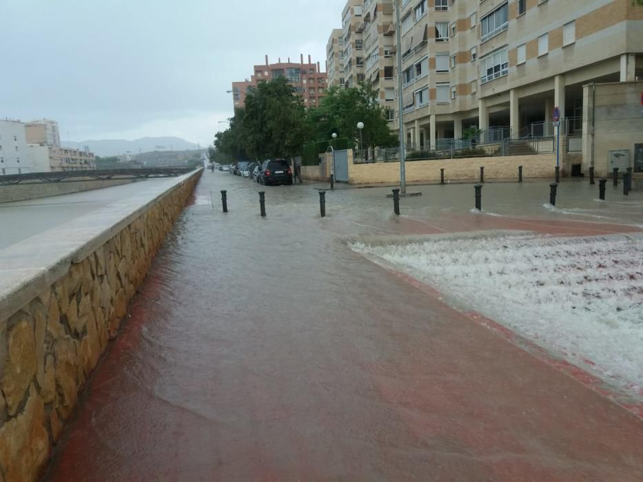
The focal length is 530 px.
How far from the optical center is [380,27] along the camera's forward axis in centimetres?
6338

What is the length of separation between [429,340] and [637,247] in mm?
5906

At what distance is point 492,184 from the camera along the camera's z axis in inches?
1050

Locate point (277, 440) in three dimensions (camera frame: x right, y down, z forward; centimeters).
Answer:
(-26, 116, 309)

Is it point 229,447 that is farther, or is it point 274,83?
point 274,83

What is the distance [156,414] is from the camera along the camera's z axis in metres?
3.41

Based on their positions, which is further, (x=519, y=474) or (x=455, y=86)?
(x=455, y=86)

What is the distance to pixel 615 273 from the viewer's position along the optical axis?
7383 millimetres

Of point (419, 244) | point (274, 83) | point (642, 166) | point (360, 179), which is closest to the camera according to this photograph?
point (419, 244)

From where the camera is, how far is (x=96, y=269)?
4348 mm

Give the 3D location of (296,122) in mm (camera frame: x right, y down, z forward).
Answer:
(-1752, -8119, 36531)

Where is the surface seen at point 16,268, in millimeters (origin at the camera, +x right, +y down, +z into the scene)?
(-1705, 156, 2977)

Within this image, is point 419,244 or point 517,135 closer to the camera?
point 419,244

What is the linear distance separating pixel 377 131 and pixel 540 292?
1317 inches

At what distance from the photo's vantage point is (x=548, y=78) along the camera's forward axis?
31625 millimetres

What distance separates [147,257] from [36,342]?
16.5 feet

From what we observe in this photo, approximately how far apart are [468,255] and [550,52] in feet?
88.0

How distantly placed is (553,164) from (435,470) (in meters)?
29.2

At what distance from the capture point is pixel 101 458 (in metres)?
2.91

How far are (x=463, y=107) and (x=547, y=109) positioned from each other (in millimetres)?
10390

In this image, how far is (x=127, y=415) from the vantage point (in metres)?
3.39

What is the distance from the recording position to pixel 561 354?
14.6 ft

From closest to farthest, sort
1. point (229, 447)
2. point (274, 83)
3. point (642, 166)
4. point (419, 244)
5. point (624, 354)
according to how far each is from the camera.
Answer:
point (229, 447) → point (624, 354) → point (419, 244) → point (642, 166) → point (274, 83)
